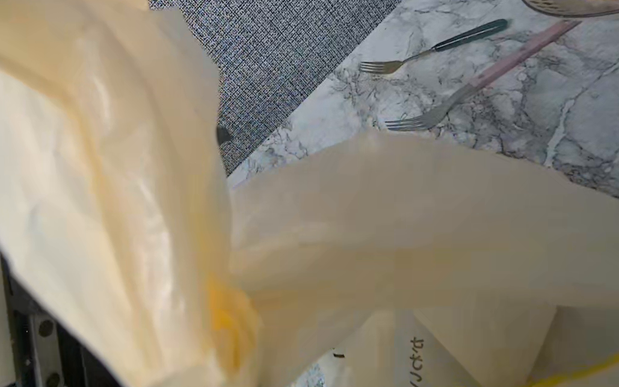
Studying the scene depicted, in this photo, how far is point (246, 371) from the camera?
0.074 meters

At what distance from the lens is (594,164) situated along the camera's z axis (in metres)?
0.410

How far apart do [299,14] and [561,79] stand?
16.98 inches

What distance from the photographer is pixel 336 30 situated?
2.560 ft

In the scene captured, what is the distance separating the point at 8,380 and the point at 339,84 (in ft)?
2.107

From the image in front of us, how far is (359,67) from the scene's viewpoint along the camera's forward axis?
27.68 inches

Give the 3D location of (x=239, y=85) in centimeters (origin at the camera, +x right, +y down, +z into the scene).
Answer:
(-13.9, -20.0, 76.6)

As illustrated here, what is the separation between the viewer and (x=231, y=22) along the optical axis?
2.285ft

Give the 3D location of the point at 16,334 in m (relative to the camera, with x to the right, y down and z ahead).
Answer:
(-0.116, 0.053, 0.147)

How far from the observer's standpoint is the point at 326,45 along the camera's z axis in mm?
789

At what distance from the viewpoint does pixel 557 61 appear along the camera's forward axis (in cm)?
48.4

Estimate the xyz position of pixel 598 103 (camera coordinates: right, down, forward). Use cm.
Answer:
(26.3, -8.3, 43.5)

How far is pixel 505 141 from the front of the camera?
1.554ft

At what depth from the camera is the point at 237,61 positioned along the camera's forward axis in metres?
0.739

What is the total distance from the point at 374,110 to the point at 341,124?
2.22 inches
